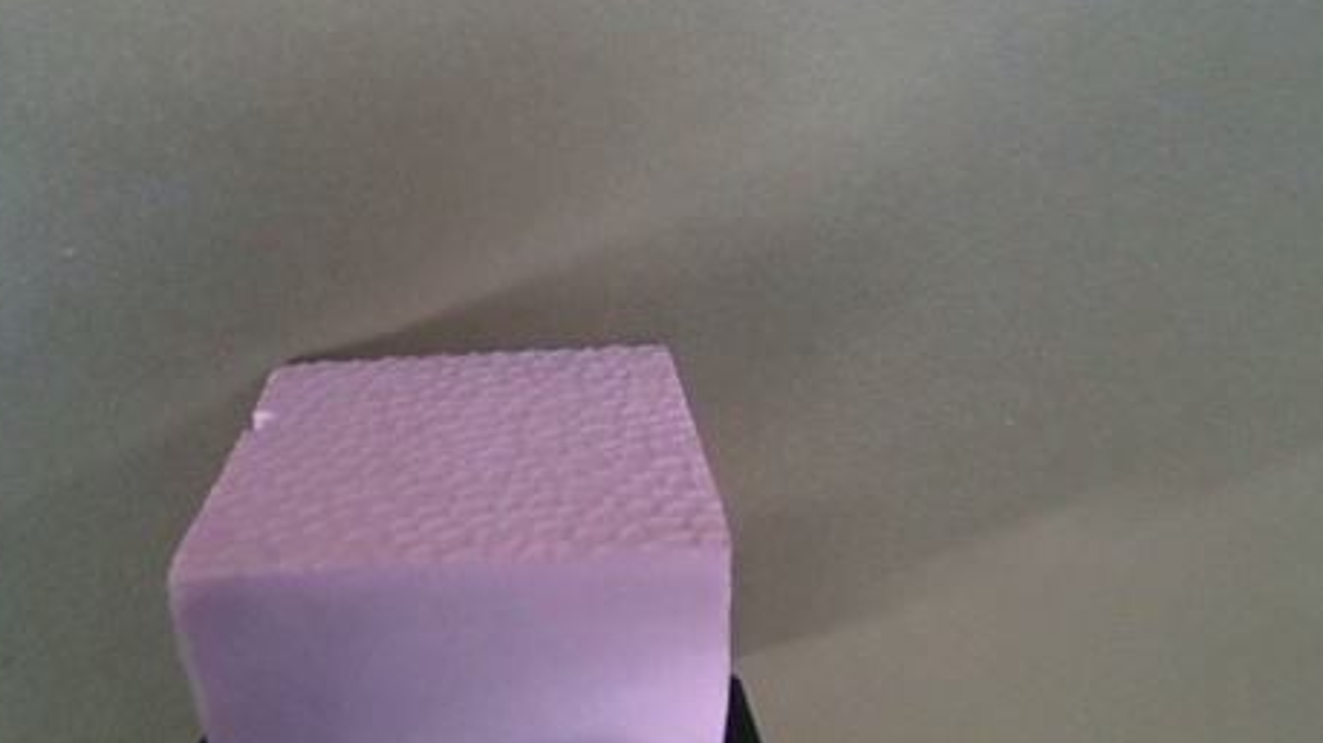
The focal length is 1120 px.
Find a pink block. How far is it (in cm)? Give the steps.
Position in the image: (452, 570)
Edges: (193, 692), (730, 663)
Span in pixels = √((730 - 193)² + (692 - 663)²) = 538 px
Real span ≈ 5.8 cm
Distance = focal length × real span / span in pixels = 1120 × 5.8 / 538 = 12.1 cm
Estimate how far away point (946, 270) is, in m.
0.171
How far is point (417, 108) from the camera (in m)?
0.158
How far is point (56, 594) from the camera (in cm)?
18.2
